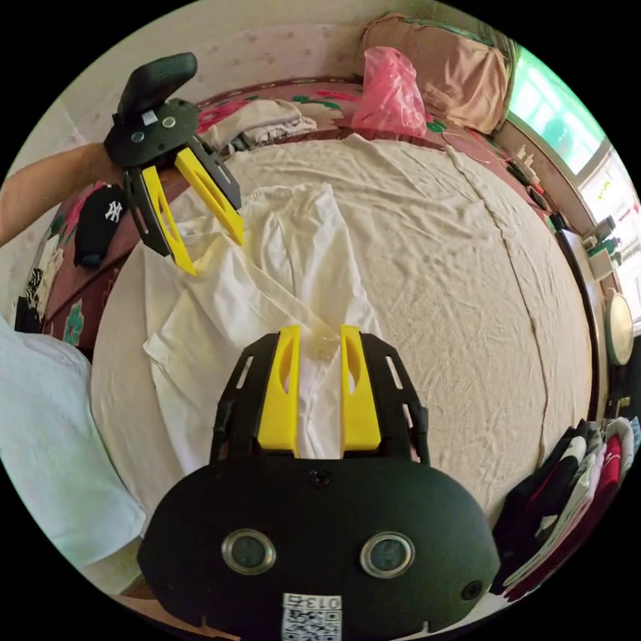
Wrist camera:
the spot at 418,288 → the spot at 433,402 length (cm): 14.0
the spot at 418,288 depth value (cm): 22.6
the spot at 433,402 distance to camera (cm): 19.5
